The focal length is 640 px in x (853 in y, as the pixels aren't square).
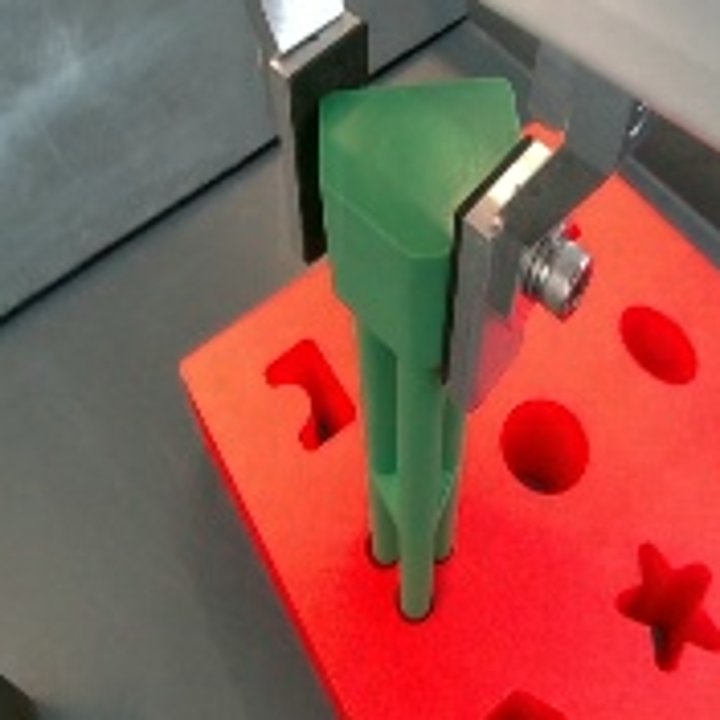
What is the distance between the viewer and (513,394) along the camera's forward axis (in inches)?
10.87

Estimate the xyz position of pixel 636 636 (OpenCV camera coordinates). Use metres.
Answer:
(0.100, 0.075, 0.224)

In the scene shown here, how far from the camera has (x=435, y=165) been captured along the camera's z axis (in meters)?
0.124

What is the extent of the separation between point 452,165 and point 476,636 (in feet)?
0.486

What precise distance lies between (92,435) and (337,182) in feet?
0.845

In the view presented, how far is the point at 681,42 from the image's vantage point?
69 mm

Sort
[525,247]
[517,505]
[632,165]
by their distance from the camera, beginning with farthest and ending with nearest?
[632,165] > [517,505] > [525,247]

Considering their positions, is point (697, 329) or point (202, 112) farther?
point (202, 112)

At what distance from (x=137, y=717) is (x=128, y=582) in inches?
1.92

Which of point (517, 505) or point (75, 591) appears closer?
point (517, 505)

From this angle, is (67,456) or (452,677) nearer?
(452,677)

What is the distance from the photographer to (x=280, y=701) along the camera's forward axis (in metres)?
0.268

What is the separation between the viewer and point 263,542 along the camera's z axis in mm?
250

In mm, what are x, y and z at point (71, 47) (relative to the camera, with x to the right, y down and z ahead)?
(-172, -139, 391)

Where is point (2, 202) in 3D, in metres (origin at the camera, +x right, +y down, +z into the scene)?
(-0.207, -0.068, 0.375)

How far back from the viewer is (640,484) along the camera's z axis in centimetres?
25.3

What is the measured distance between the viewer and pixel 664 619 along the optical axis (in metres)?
0.255

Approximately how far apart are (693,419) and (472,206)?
20.1cm

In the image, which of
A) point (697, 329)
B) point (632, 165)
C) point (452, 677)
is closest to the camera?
point (452, 677)

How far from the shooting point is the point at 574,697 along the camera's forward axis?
21.5cm

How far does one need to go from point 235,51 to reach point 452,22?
0.542ft

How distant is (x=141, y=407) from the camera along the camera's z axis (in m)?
0.344
